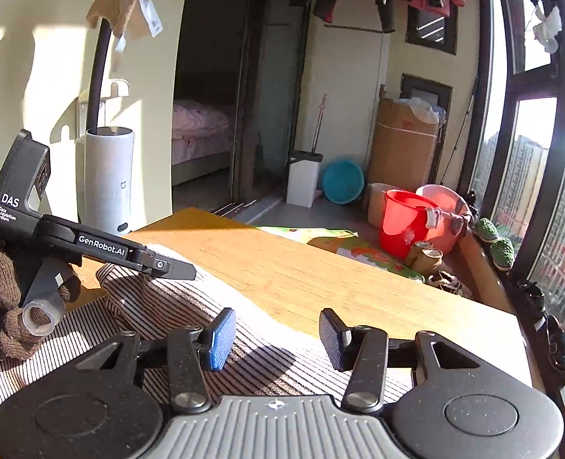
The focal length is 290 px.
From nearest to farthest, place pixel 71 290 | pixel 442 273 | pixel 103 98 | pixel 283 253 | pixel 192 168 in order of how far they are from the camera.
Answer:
pixel 71 290 → pixel 283 253 → pixel 103 98 → pixel 442 273 → pixel 192 168

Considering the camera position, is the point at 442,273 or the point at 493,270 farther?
the point at 442,273

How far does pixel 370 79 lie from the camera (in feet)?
6.952

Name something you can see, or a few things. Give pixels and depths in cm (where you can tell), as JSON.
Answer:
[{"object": "pink basin", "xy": [446, 206]}, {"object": "brown knitted glove", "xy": [4, 288]}, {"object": "white bin", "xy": [304, 178], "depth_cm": 210.6}, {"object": "wooden table", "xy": [313, 280], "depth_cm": 36.9}, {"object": "teal basin", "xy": [343, 182], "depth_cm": 233.1}, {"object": "cardboard box", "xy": [405, 143], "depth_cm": 196.2}]

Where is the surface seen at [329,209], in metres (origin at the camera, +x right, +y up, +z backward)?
(0.353, 0.149, -2.185)

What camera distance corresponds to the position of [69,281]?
200 millimetres

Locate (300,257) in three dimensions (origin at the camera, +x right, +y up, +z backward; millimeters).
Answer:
(26, -40, -420)

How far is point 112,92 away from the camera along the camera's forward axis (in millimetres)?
567

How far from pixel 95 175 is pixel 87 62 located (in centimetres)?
36.3

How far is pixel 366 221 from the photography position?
6.686ft

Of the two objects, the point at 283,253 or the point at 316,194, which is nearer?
the point at 283,253

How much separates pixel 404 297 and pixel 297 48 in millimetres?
2430

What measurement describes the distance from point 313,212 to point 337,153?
0.668m

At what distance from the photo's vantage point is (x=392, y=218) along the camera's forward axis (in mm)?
1590

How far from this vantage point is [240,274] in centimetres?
36.5

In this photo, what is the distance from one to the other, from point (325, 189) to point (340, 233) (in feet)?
2.289

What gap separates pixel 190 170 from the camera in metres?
2.211

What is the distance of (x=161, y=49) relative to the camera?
0.775m
